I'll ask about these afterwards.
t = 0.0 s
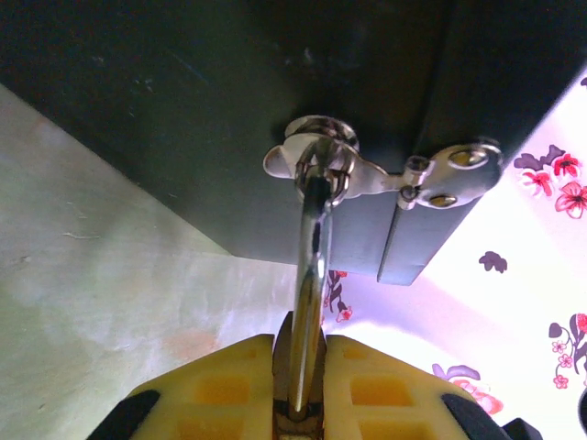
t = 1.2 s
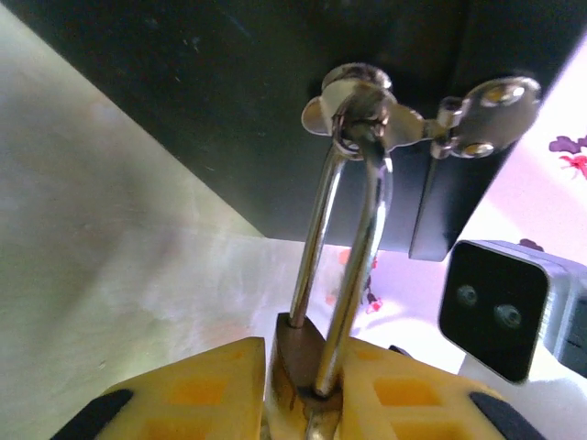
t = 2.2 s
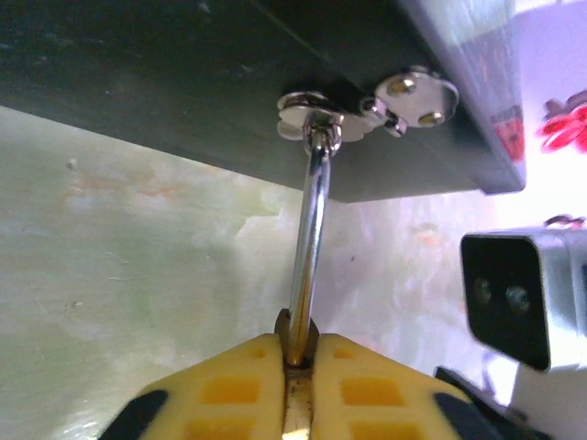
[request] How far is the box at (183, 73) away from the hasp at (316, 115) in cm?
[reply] My estimate is 2.6 cm.
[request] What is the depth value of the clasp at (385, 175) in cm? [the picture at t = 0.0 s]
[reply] 6.5 cm or so.
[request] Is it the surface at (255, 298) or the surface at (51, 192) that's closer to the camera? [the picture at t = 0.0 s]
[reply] I'd say the surface at (51, 192).
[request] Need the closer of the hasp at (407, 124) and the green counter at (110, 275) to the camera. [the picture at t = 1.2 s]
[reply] I'd say the hasp.
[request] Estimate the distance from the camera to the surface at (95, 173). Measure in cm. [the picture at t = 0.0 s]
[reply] It's 8.5 cm away.
